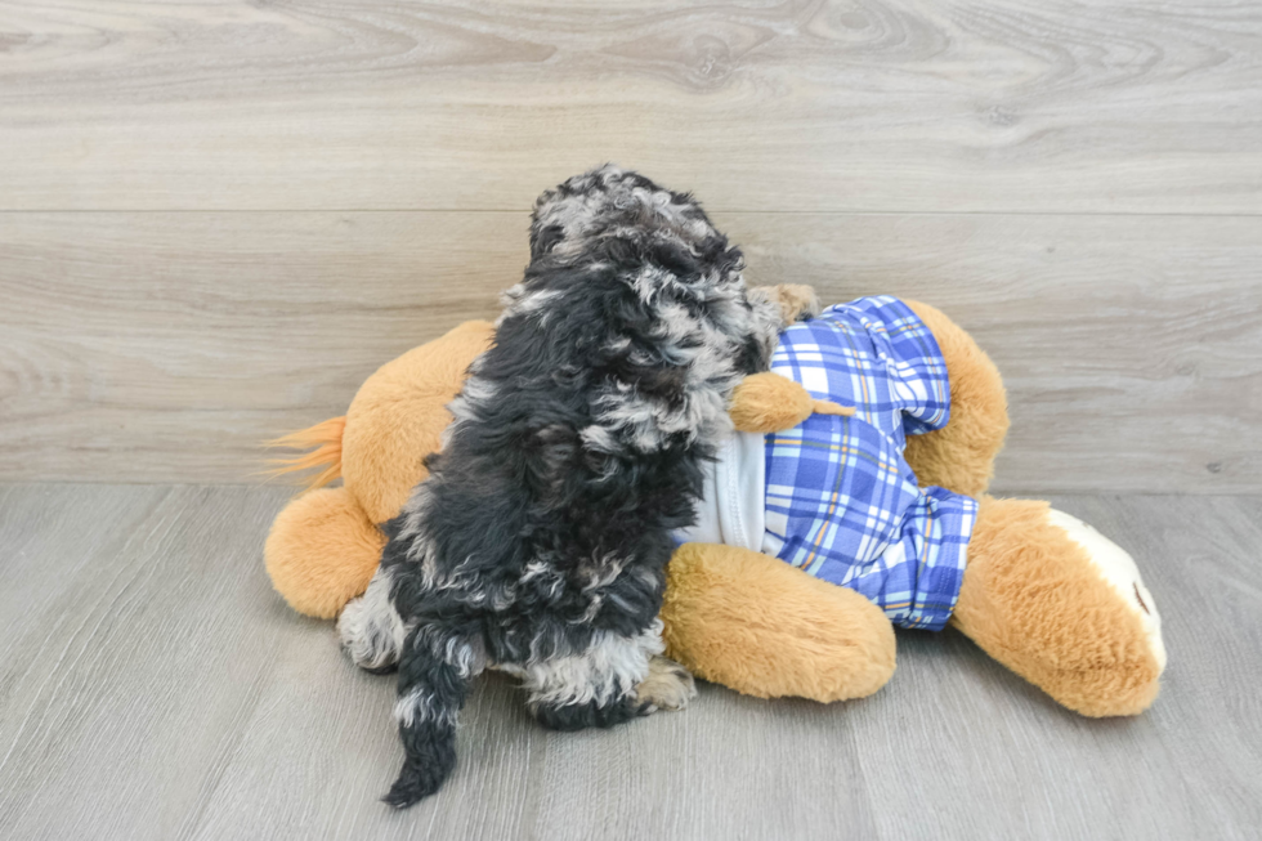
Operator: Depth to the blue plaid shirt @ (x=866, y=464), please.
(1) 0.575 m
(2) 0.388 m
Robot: 1
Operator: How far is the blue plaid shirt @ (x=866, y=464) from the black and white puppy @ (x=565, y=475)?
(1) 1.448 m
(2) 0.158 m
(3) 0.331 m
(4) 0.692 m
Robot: 2
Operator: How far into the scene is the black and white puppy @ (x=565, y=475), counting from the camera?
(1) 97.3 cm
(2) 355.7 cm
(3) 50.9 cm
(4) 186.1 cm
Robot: 3
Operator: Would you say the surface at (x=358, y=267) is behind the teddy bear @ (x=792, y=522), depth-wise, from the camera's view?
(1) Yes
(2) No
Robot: 1
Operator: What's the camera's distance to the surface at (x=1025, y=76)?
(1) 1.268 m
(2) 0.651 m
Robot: 2
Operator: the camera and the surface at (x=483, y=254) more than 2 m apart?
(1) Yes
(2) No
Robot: 2
